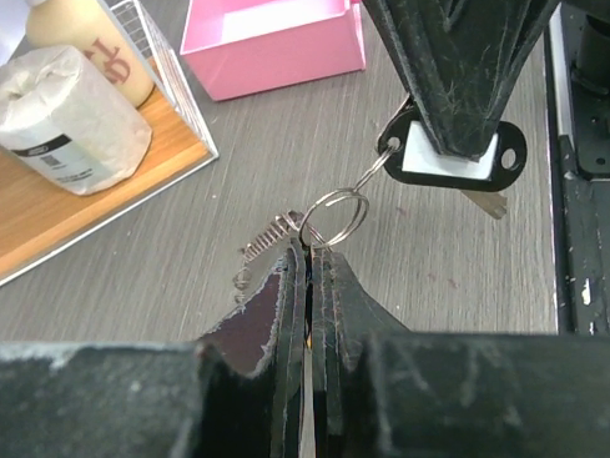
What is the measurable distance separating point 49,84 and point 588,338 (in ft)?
1.507

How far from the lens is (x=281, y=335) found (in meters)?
0.085

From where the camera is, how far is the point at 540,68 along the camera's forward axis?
412 millimetres

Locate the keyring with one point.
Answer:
(342, 210)

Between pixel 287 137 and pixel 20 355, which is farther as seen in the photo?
pixel 287 137

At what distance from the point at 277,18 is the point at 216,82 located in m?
0.125

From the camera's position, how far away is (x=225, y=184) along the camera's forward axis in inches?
18.25

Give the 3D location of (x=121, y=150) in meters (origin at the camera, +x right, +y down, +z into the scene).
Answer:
(-0.174, -0.075, 0.467)

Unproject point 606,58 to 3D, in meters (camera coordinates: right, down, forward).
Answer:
(0.221, -0.125, 0.342)

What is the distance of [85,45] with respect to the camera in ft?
1.501

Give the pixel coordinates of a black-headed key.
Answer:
[422, 160]

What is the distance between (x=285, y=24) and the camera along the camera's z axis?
542mm

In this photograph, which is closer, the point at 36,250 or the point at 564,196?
the point at 564,196

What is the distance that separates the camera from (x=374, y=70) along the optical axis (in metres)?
0.472

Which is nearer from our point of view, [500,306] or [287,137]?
[500,306]

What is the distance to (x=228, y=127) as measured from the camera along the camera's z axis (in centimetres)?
49.7

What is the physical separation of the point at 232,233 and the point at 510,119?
0.257 metres

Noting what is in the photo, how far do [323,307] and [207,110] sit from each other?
45.6 centimetres

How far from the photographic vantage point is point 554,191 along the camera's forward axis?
360 millimetres
